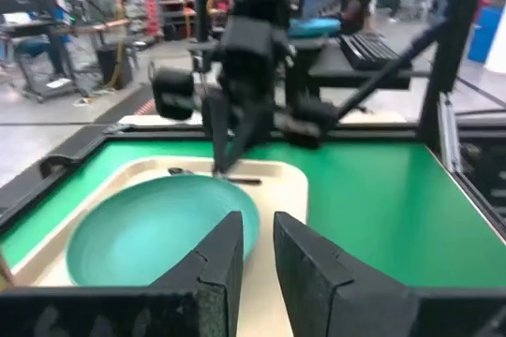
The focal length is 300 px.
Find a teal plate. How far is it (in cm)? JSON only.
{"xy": [149, 224], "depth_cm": 47.2}
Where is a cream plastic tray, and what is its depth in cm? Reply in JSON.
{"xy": [280, 192], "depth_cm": 53.5}
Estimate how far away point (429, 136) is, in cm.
61.9
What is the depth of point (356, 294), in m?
0.053
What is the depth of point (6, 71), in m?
5.445
